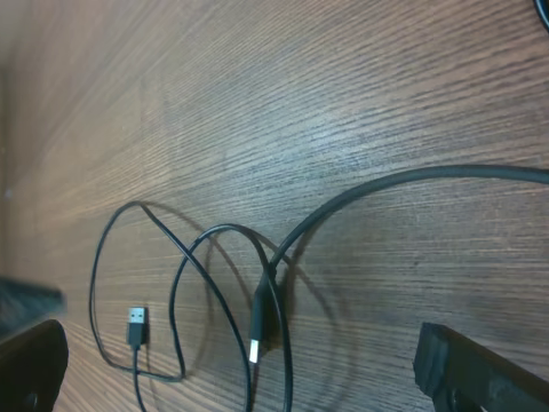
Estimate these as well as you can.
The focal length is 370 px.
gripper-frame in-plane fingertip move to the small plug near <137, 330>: Left by 0.09 m and down by 0.15 m.
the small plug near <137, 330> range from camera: 0.30 m.
